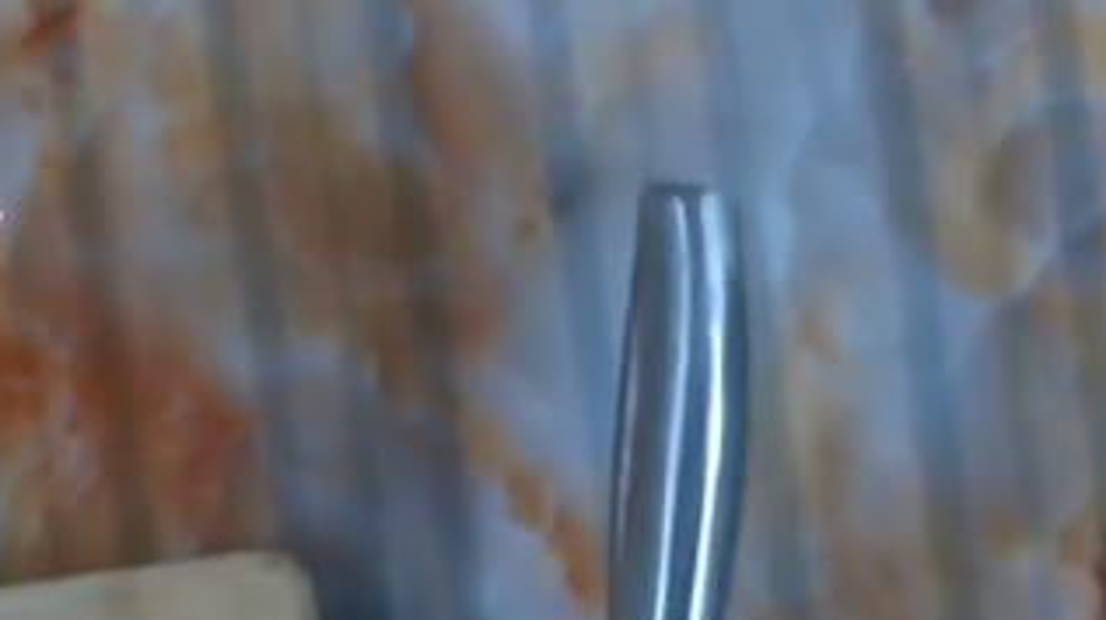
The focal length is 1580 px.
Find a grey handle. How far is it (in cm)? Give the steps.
Position in the image: (684, 369)
Edge pixels: (614, 515), (736, 523)
Apparent span = √((736 − 614)² + (523 − 515)²) = 122 px
Real span ≈ 2.4 cm
Distance from the camera = focal length × real span / apparent span = 1580 × 2.4 / 122 = 31.1 cm
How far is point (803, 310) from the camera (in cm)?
38.5
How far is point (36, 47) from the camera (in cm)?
39.3
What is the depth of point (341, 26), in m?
0.389
